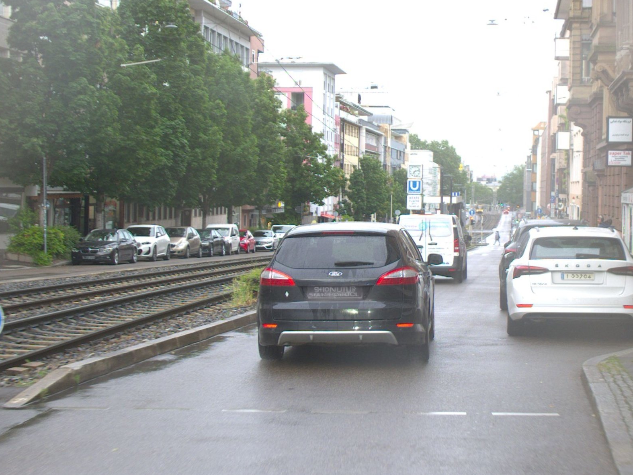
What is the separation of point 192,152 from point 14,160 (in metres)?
17.2

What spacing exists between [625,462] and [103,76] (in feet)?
159

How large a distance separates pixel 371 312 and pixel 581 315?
4.65m

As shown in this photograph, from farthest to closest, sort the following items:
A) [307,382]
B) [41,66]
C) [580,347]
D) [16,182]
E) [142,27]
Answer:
[142,27] > [16,182] > [41,66] > [580,347] > [307,382]

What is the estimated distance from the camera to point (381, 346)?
43.8 feet

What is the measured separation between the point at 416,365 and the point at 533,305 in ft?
10.7

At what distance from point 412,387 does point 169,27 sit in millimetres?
58941

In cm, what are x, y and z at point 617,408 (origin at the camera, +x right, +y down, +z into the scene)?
(235, 132, 1072)

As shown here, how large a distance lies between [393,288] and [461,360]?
2.04 metres

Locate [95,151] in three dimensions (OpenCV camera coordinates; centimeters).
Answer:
(-906, -350, 5658)

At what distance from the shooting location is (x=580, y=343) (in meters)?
17.1

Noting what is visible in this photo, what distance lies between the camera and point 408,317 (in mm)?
13433

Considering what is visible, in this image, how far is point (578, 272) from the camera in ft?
56.1

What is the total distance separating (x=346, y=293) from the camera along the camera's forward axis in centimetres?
1336

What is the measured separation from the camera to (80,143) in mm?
61740

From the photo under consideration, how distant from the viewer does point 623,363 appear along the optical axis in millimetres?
13806

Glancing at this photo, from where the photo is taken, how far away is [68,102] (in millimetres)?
54040

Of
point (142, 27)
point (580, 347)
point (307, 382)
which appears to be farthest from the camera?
point (142, 27)

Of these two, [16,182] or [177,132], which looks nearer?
[16,182]

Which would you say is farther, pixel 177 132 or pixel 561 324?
pixel 177 132

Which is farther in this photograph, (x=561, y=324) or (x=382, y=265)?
(x=561, y=324)

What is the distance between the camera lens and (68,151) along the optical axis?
5519 cm

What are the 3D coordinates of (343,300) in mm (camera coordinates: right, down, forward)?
(257, 608, 13419)
